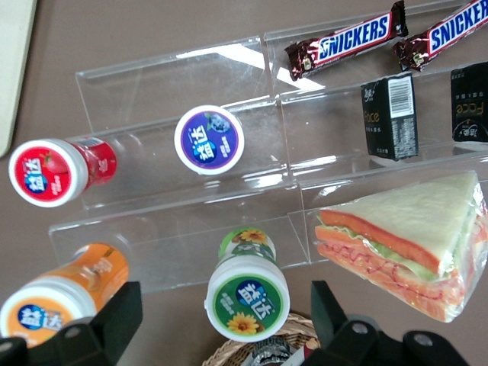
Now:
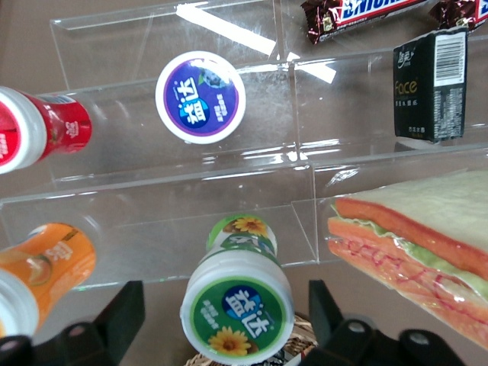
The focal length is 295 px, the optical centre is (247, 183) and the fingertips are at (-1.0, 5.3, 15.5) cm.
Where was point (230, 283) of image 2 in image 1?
[240, 279]
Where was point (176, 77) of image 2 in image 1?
[190, 125]
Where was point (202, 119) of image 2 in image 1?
[211, 156]
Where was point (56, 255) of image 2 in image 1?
[101, 269]
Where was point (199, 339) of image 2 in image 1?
[220, 324]
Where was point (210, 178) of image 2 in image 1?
[217, 199]
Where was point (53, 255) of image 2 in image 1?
[99, 269]
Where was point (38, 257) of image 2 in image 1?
[89, 270]
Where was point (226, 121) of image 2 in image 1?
[230, 156]
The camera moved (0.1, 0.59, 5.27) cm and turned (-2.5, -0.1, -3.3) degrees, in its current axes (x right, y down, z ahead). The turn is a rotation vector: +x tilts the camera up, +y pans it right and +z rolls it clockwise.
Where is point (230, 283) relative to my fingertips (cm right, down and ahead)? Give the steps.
In image 1: (240, 279)
Lens distortion: small
With the camera's turn undone = (240, 279) rotated by (2.5, 0.1, 3.3) degrees = (236, 264)
Disparity in y = 264 - 283 = -19 px
Pixels from centre = 264 - 183 = 81 px
Depth = (focal length · move down - pixels from centre · move ahead) / disparity = (295 · 0.59 - 81 · 5.27) / (-19) = (174.05 - 426.87) / (-19) = -252.82 / (-19) = 13.3 cm
Right of the camera = (x - centre x) · depth / focal length = (230 - 247) · 13.3 / 295 = -0.8 cm
Down from the camera = (y - centre y) · depth / focal length = (283 - 183) · 13.3 / 295 = 4.5 cm
Offset = (right, down, depth) - fingertips = (-0.8, 4.5, 13.3) - (-1.0, 5.3, 15.5) = (0.2, -0.8, -2.2) cm
Between the fingers? maybe
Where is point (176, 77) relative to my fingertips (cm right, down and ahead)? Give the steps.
In image 1: (190, 125)
Lens distortion: small
With the camera's turn undone = (190, 125) rotated by (2.5, 0.1, 3.3) degrees = (194, 108)
Disparity in y = 108 - 77 = 31 px
Pixels from centre = 108 - 183 = -75 px
Depth = (focal length · move down - pixels from centre · move ahead) / disparity = (295 · 0.59 - (-75) · 5.27) / 31 = (174.05 - (-395.25)) / 31 = 569.3 / 31 = 18.4 cm
Right of the camera = (x - centre x) · depth / focal length = (176 - 247) · 18.4 / 295 = -4.4 cm
Down from the camera = (y - centre y) · depth / focal length = (77 - 183) · 18.4 / 295 = -6.6 cm
Offset = (right, down, depth) - fingertips = (-4.4, -6.6, 18.4) - (-1.0, 5.3, 15.5) = (-3.4, -11.9, 2.9) cm
Between the fingers? no
